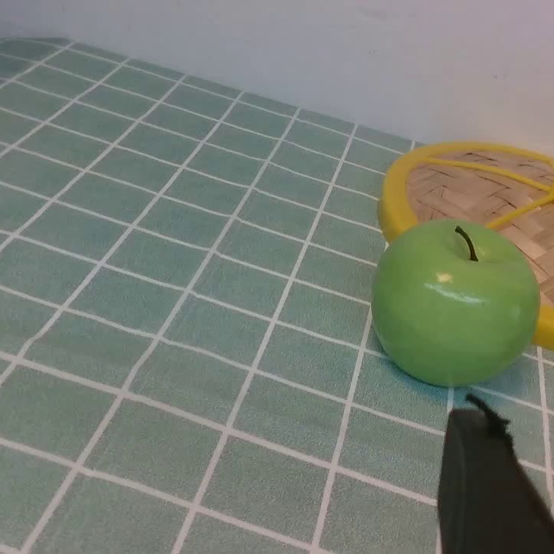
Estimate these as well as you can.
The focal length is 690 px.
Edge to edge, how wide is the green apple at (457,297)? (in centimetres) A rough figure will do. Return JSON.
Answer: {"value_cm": 8}
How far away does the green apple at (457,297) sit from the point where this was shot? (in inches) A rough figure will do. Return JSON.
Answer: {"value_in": 12}
